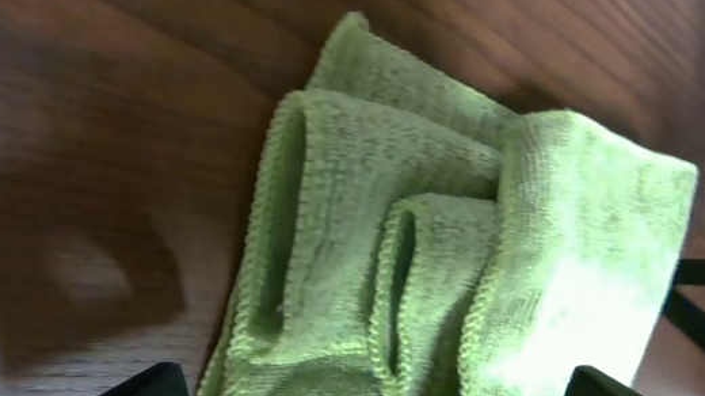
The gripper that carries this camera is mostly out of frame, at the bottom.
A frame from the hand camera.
I'm aiming for the cloth @ (450, 273): left or right from here? Right
Where is the cloth @ (450, 273) vertically relative to where my hand is pointing, in the wrist camera image, in metres? Up: 0.010 metres
Forward gap along the gripper's pointing direction between gripper tips and the cloth @ (450, 273), in metres? ~0.031 metres
